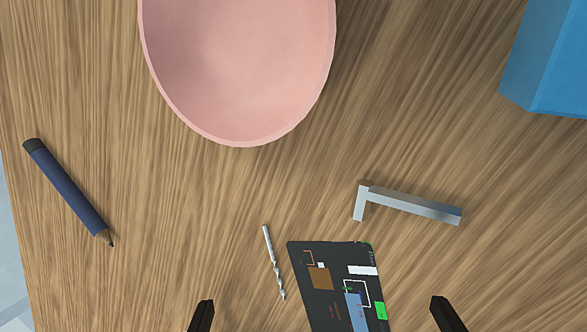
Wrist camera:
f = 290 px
The forward offset of the marker at pixel [68, 189] from the gripper's fingertips along the gripper's axis is 15 cm.
Aligning the TCP with the marker at pixel [68, 189] requires a shift to the left.
For a straight-on approach to the bowl at pixel [239, 63], shift the end effector 4 cm left and 8 cm up.
Along the tool axis, the point at [59, 40] sits beyond the tool tip by 15 cm.
The in-plane displacement between the gripper axis and the point at [59, 40] amounts to 18 cm left and 9 cm up.
In the left-right direction, the point at [64, 55] is displaced from the claw by 18 cm left.
The alignment correction needed for the hex key at pixel [401, 202] in the gripper's frame is 4 cm right and 2 cm up.
